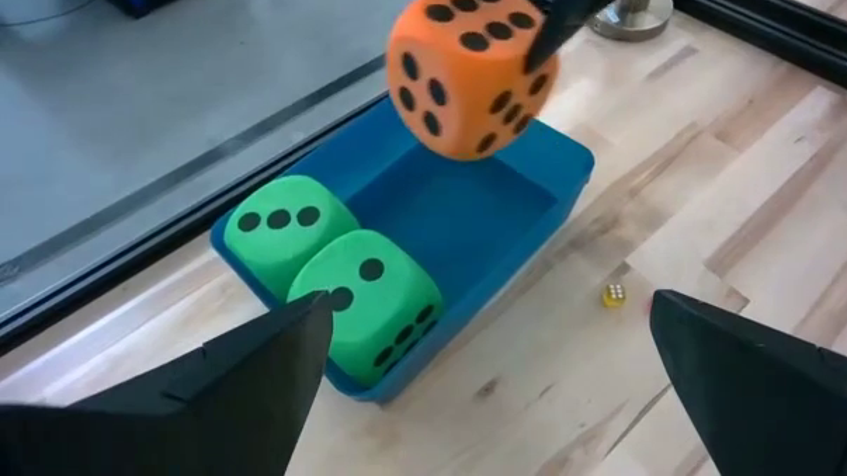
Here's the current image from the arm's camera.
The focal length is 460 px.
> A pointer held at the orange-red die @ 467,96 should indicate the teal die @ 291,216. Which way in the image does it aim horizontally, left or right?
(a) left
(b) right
a
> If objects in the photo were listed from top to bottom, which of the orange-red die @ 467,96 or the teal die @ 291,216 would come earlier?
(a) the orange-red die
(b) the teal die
a
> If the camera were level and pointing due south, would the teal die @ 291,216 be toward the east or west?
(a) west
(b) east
b
